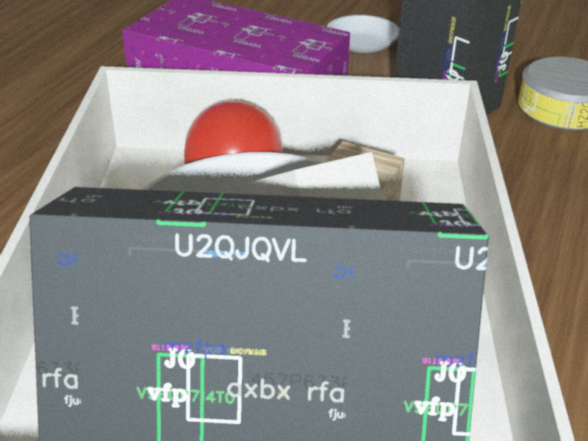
**Given pixel 555,51 and pixel 454,307, return the one farther from the camera. Reply in plain English.**
Pixel 555,51 is further.

**Please report the distance between the lens and the bowl at 367,32. Report lengths in cm. Reply in plain English.**
Close to 87.6 centimeters.

**depth of pixel 293,202
Report lengths in cm. Reply in plain English.**
Looks like 38.8 centimeters.

**Let me know whether pixel 506,226 is farther from the camera than 100 centimeters. (yes/no)**
no

**Can you tell me which is farther away, pixel 212,63 or pixel 202,386? Reply in plain English.**
Pixel 212,63 is the more distant one.

**Find the distance between pixel 280,233 and the camera. Report lengths in cm. Reply in plain English.**
34.3 centimeters or so.

